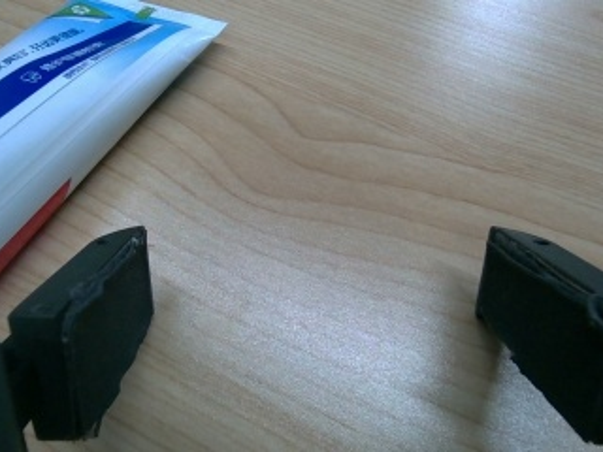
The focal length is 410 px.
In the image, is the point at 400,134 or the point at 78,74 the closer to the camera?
the point at 78,74

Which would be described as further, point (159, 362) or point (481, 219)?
point (481, 219)

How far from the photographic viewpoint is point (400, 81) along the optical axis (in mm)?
143

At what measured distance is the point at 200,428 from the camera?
3.54 inches

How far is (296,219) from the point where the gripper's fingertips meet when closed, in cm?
1.0

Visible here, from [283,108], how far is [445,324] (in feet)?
0.269

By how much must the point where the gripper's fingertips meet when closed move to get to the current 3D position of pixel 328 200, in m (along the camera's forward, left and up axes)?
(0.006, -0.005, 0.014)

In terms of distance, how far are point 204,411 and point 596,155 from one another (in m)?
0.136

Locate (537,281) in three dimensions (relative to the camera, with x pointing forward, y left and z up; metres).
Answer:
(0.072, -0.040, -0.010)

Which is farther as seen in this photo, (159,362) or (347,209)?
(347,209)

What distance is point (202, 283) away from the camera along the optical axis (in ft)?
0.347

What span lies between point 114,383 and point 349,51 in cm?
13.0

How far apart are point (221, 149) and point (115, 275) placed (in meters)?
0.065

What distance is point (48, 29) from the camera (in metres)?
0.123

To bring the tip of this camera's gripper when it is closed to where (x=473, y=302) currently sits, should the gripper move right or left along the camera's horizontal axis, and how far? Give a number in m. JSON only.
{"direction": "right", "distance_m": 0.042}

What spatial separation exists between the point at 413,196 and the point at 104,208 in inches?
3.52

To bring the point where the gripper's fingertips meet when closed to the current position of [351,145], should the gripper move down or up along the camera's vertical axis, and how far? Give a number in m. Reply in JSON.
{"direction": "up", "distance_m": 0.031}

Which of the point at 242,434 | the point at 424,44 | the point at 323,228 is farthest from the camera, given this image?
the point at 424,44

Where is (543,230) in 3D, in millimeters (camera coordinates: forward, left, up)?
(118, -67, -1)

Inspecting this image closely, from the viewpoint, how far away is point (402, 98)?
139 mm

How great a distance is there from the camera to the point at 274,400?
0.094m

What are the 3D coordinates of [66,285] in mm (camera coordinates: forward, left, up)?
(63, 38, -10)

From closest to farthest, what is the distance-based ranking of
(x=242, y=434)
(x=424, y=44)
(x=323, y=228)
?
(x=242, y=434) → (x=323, y=228) → (x=424, y=44)

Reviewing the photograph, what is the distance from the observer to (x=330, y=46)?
15.0cm

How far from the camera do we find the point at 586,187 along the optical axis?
125mm

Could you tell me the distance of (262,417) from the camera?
9.2cm

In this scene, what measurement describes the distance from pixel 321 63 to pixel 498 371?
11.1 cm
